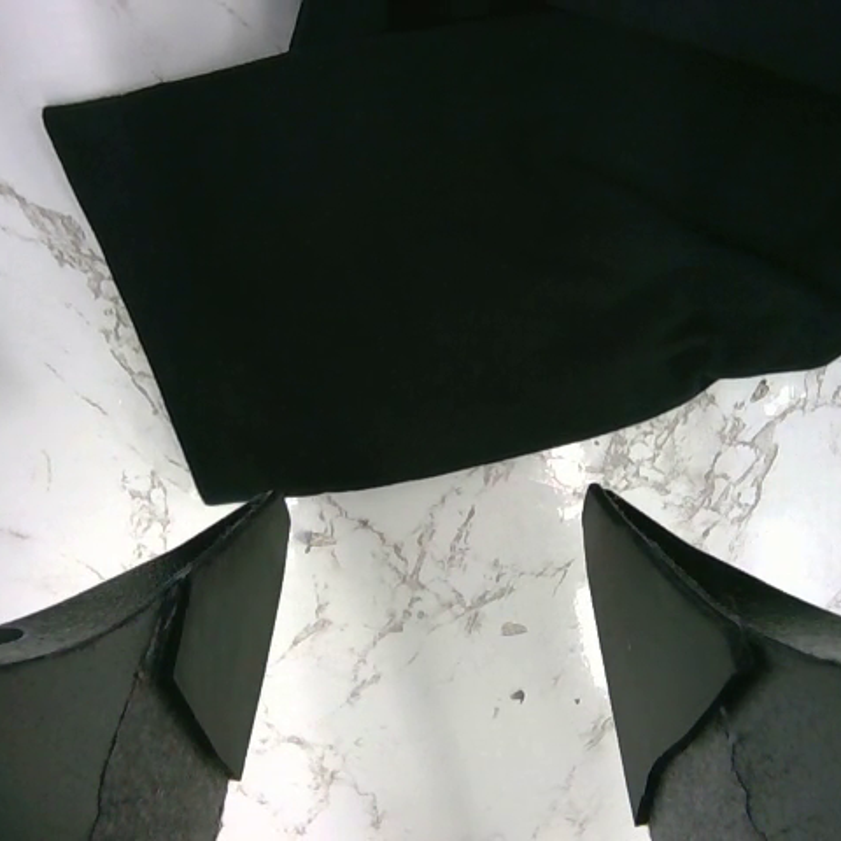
Input: from the fingertips, is the black hem located at <449, 300> under 16 cm away
Output: yes
